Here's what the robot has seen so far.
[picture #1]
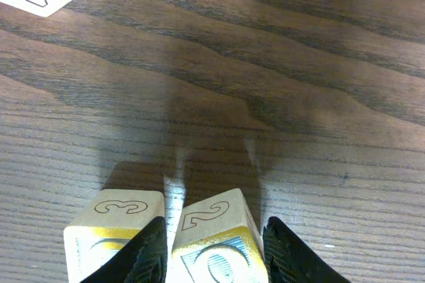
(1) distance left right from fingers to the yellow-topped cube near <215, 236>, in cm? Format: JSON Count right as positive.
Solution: {"right_cm": 0.2}
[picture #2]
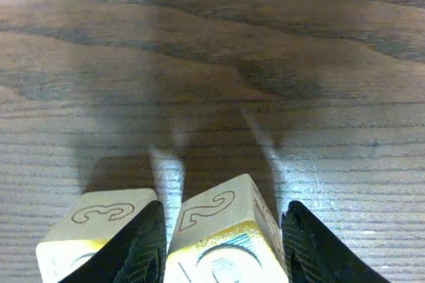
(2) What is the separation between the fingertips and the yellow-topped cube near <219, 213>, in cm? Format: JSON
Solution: {"result_cm": 0.2}
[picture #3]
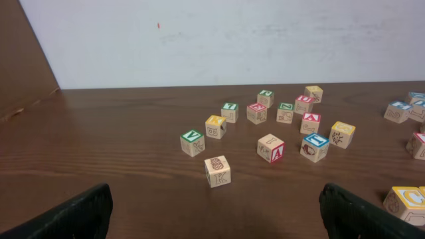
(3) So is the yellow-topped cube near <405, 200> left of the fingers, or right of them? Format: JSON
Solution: {"result": "right"}
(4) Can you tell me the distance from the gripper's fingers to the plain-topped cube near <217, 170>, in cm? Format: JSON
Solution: {"result_cm": 20.2}
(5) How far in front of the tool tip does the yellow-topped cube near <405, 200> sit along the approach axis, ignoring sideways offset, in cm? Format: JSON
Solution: {"result_cm": 10.4}
